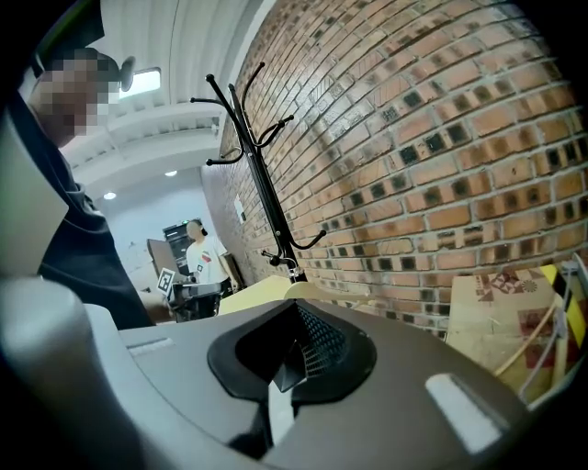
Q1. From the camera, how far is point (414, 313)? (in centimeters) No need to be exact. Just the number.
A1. 36

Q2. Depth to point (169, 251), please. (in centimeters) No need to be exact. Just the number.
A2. 237

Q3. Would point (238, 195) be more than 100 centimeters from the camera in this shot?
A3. yes

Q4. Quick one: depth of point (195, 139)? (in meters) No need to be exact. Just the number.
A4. 1.39

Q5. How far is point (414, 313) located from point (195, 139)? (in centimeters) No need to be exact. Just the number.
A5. 256

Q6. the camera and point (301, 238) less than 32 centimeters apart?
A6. no

